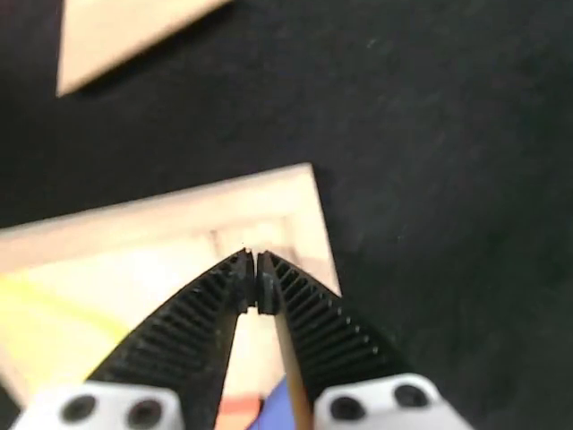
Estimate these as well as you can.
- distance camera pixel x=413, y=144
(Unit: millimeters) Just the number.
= 118
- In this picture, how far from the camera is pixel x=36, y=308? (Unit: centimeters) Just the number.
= 13.8
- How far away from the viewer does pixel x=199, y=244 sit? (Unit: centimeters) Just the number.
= 13.0
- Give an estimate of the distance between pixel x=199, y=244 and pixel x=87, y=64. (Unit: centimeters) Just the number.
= 5.9
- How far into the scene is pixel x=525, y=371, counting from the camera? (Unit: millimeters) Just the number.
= 155
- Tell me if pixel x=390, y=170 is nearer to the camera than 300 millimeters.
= Yes.
